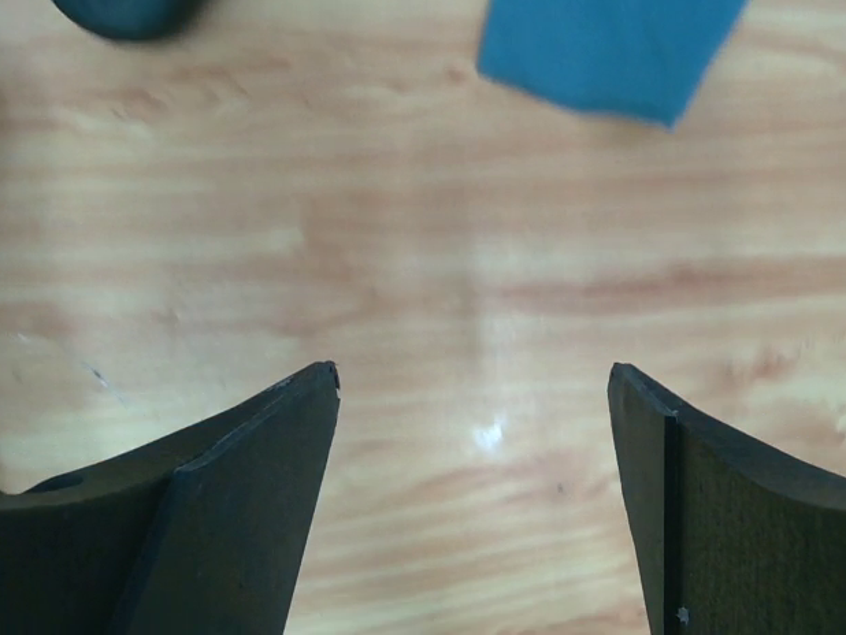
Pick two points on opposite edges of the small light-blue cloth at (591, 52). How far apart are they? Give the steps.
Physical span ~ 11.6 cm
Opposite edges: (479, 52), (715, 52)
Apparent span = 715 - 479 = 236 px
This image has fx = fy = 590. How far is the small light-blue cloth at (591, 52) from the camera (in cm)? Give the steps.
Distance from the camera = focal length * physical span / apparent span = 590 * 11.6 / 236 = 29.0 cm
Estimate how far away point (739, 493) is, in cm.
7.2
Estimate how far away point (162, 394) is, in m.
0.280
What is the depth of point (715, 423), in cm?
10.4
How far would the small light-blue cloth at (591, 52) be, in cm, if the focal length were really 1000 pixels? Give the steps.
Distance from the camera = focal length * physical span / apparent span = 1000 * 11.6 / 236 = 49.2 cm
